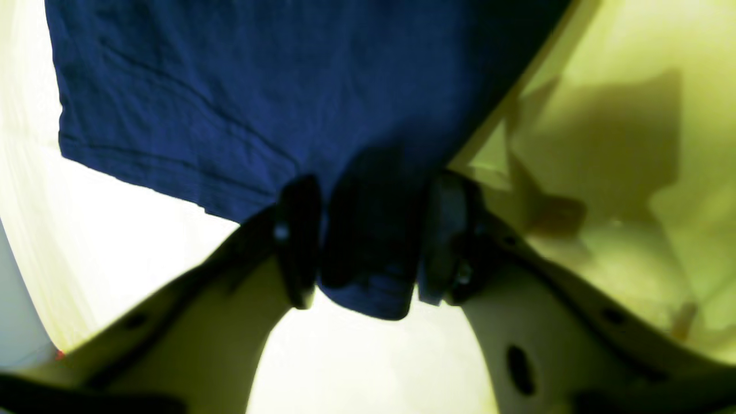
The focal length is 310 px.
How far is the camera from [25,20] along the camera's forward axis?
0.765ft

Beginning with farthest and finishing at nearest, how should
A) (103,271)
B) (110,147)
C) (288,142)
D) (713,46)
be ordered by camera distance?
(103,271), (110,147), (288,142), (713,46)

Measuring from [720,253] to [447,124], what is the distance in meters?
0.09

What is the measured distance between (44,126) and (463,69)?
38.3 cm

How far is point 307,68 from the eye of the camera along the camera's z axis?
12.4 cm

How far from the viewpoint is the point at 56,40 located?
0.621 feet

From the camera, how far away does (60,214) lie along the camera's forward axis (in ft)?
1.14

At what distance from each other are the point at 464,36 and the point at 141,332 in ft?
0.35

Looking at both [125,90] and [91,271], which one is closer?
[125,90]

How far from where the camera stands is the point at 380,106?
0.373 ft

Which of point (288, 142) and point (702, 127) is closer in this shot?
point (702, 127)

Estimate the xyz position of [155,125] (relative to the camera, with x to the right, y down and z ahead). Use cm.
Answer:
(-12.4, -4.8, 17.5)

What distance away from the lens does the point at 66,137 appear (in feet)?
0.71

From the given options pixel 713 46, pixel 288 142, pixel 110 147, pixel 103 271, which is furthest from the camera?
pixel 103 271

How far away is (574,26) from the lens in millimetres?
91

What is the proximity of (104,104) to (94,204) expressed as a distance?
0.507 ft

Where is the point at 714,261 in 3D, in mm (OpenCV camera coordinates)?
(107, 16, 96)

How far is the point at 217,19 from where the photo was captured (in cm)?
13.5

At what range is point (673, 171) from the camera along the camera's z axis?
9.3 centimetres

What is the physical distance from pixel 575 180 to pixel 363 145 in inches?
3.01

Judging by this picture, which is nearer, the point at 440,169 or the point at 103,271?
the point at 440,169

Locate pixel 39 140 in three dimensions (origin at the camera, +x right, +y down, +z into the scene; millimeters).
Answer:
(-327, -68, 299)

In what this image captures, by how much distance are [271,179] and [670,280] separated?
0.16m
